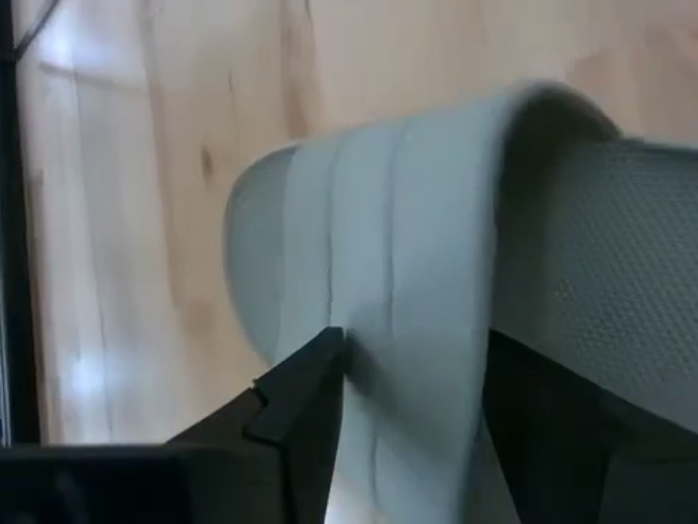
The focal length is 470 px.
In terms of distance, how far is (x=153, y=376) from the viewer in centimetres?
27.6

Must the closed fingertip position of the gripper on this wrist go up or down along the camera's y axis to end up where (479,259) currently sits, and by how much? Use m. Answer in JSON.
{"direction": "up", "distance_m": 0.020}

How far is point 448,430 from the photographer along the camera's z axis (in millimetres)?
93

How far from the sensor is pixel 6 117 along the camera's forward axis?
0.428 metres

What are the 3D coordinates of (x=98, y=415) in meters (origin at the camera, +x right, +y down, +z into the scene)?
(-0.168, 0.103, 0.321)

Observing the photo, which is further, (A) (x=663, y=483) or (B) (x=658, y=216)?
(B) (x=658, y=216)

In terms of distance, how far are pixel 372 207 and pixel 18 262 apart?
41.8cm

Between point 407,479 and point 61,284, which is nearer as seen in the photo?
point 407,479

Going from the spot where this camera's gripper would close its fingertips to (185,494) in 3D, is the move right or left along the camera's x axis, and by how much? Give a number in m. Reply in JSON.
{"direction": "left", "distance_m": 0.027}

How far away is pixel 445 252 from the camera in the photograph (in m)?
0.090

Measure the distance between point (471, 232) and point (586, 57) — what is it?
0.081 meters

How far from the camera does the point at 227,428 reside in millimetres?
62

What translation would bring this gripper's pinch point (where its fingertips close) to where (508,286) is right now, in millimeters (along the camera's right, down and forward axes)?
(27, -14, 13)

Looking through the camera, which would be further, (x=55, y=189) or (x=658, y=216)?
(x=55, y=189)

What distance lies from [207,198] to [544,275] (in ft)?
0.592

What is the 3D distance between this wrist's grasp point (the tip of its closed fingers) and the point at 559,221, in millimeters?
48

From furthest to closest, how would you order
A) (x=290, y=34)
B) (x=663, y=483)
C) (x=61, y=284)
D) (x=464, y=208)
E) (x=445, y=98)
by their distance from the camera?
(x=61, y=284), (x=290, y=34), (x=445, y=98), (x=464, y=208), (x=663, y=483)

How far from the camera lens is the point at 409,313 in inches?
3.82

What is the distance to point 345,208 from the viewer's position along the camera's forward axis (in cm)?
11.2

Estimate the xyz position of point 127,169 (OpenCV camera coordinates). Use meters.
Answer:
(-0.139, -0.058, 0.300)

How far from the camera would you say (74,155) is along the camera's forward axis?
351 millimetres

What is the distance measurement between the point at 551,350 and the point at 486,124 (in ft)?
0.205

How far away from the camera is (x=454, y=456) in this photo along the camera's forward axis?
3.63 inches

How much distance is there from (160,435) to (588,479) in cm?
26.1

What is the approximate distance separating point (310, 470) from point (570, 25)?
5.35 inches

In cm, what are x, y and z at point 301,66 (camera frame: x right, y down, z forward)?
(-2.0, -8.4, 20.3)

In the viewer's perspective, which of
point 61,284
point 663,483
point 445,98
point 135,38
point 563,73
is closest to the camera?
point 663,483
